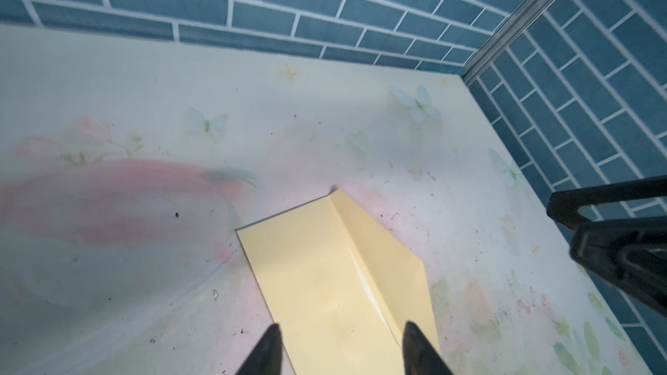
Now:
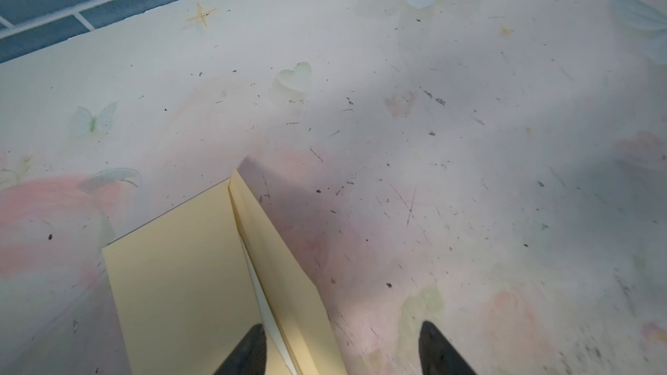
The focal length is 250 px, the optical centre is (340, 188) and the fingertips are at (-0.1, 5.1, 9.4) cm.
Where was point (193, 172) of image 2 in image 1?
[301, 186]
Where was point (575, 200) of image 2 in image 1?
[489, 241]
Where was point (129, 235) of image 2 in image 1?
[258, 224]
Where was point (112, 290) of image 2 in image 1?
[251, 266]
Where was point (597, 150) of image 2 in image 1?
[493, 219]
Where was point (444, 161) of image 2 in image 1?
[439, 211]
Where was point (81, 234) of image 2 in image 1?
[209, 217]
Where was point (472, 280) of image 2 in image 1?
[458, 276]
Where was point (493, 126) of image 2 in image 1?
[456, 197]
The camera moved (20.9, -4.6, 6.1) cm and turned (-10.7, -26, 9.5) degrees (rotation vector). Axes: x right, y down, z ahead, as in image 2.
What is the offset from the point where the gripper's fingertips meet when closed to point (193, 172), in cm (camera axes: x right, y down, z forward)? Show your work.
In image 1: (301, 186)
Lens distortion: small
Without the rotation = (301, 186) rotated by (10.7, 26, -9.5) degrees = (413, 134)
Shift in x = 413 - 193 = 220 px
Pixels from centre = 413 - 340 = 73 px
Depth = (focal length · move right - pixels from centre · move ahead) / shift = (250 · 20.9 - 73 · 6.1) / 220 = (5225 - 445.3) / 220 = 4779.7 / 220 = 21.7 cm
Right of the camera = (x - centre x) · depth / focal length = (193 - 340) · 21.7 / 250 = -12.8 cm
Down from the camera = (y - centre y) · depth / focal length = (172 - 188) · 21.7 / 250 = -1.4 cm
Offset = (right, down, depth) - fingertips = (-12.8, -1.4, 21.7) - (-0.1, 5.1, 9.4) = (-12.7, -6.5, 12.3) cm
Is that point where the fingertips would close? no
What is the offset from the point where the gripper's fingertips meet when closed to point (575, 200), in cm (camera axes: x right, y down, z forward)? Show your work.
In image 1: (489, 241)
Lens distortion: small
Without the rotation = (489, 241) rotated by (10.7, 26, -9.5) degrees = (723, 157)
Shift in x = 723 - 575 = 148 px
Pixels from centre = 723 - 340 = 383 px
Depth = (focal length · move right - pixels from centre · move ahead) / shift = (250 · 20.9 - 383 · 6.1) / 148 = (5225 - 2336.3) / 148 = 2888.7 / 148 = 19.5 cm
Right of the camera ≈ 18.4 cm
Down from the camera ≈ 0.8 cm
Offset = (right, down, depth) - fingertips = (18.4, 0.8, 19.5) - (-0.1, 5.1, 9.4) = (18.5, -4.3, 10.1) cm
Is that point where the fingertips would close? no
